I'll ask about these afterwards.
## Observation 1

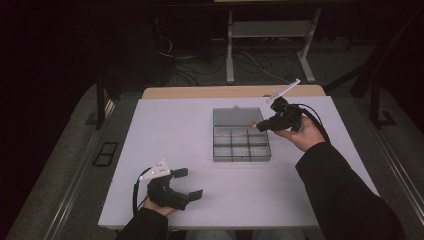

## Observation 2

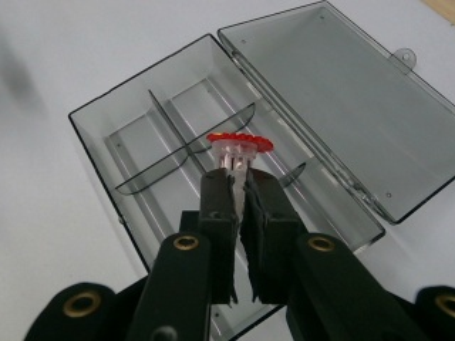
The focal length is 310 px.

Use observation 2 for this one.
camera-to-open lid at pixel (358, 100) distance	0.254 metres
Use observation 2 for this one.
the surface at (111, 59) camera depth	0.291 metres
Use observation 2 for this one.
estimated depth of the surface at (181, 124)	0.257 metres
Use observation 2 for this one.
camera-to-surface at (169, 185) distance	0.237 metres
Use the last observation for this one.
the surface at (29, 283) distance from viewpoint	0.217 metres
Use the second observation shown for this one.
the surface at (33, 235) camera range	0.231 metres
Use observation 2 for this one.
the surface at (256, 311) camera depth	0.201 metres
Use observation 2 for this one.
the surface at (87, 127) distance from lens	0.232 metres
